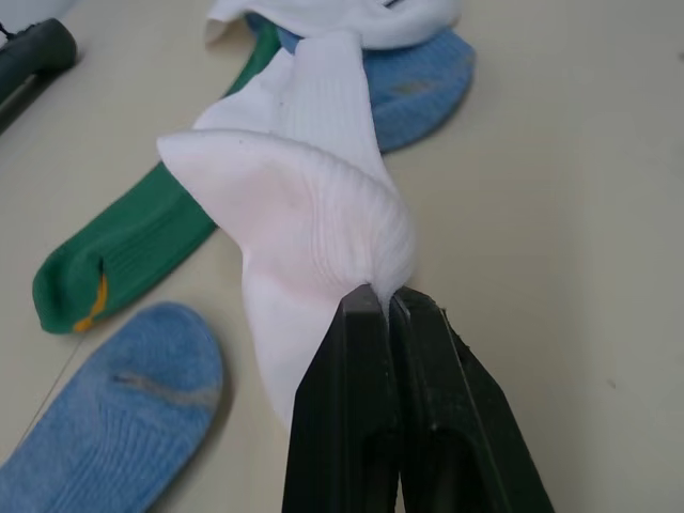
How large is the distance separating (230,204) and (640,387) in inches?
4.95

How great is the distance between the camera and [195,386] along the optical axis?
0.503 feet

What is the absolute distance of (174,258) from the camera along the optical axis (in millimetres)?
211

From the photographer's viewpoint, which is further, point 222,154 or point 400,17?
point 400,17

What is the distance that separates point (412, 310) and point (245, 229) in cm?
7.5

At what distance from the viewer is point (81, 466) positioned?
5.77 inches

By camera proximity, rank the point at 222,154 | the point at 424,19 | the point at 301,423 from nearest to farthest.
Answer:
1. the point at 301,423
2. the point at 222,154
3. the point at 424,19

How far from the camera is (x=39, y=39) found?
37.4 centimetres

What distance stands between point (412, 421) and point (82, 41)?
0.55 metres

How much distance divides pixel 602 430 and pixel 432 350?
7.3 cm

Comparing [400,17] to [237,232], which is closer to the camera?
[237,232]

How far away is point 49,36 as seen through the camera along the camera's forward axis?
0.38 metres

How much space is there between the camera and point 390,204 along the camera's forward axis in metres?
0.10

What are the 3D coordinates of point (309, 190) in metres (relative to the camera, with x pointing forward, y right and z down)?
(0.111, -0.009, -0.017)

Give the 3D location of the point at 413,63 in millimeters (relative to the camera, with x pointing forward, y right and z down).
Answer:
(200, 33, -91)

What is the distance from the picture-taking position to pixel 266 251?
12.9 cm

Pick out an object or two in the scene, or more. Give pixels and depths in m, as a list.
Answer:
- dark green sock [128,257]: 0.215 m

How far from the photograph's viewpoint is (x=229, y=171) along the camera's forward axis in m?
0.12
